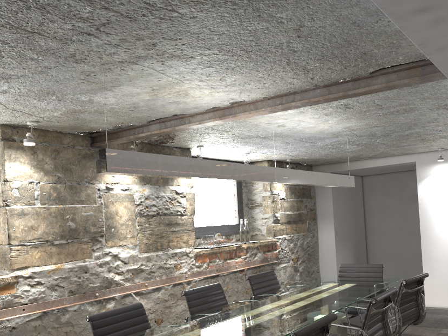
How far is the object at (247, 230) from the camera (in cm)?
607.8
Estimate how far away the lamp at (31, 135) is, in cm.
342.3
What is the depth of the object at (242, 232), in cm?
600.0
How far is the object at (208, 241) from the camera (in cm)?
550.3
